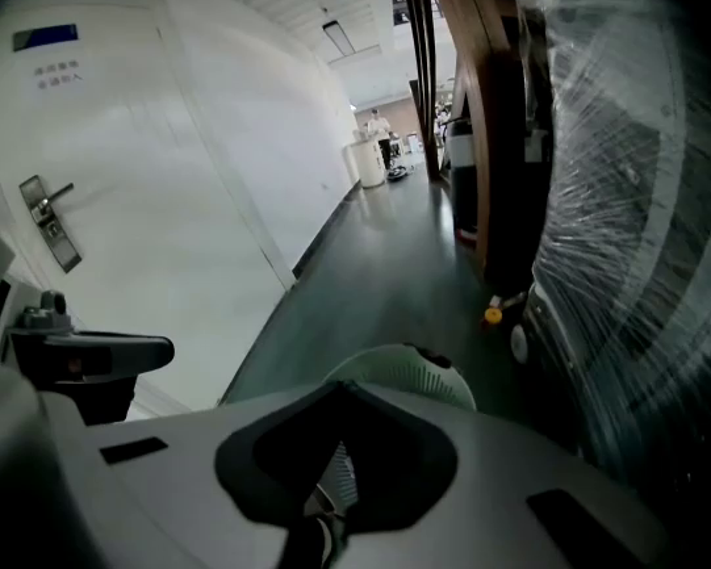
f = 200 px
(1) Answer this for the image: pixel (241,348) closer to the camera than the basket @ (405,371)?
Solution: nope
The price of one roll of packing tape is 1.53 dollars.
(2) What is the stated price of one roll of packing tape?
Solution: The stated price of one roll of packing tape is 1.53 dollars.
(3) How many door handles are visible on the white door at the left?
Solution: One door handle
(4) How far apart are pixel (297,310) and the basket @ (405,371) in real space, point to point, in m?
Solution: around 0.807 metres
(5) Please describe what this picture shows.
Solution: The picture shows an indoor corridor with a dark, glossy floor, a white door and wall on the left, a large object wrapped in clear plastic on the right, a person in the background, and a dark gripper above a pale green slotted container in the foreground.
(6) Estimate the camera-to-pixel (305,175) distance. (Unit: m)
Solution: around 1.677 metres
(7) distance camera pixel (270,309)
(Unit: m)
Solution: around 1.150 metres
